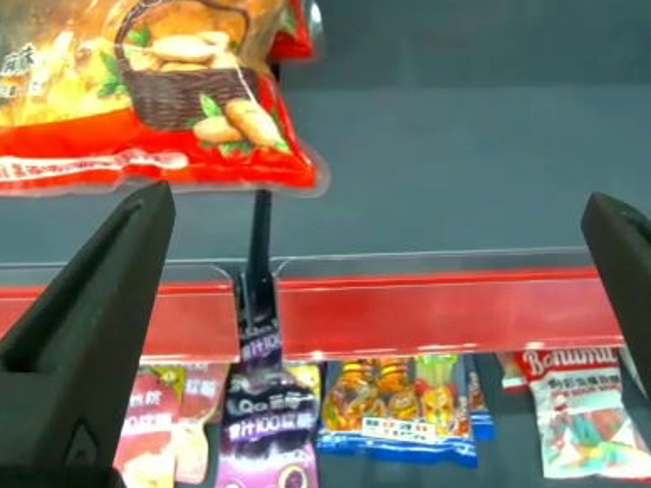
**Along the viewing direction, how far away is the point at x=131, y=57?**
25.2cm

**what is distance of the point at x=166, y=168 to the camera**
27.4cm

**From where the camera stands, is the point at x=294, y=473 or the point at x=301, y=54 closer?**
the point at x=301, y=54

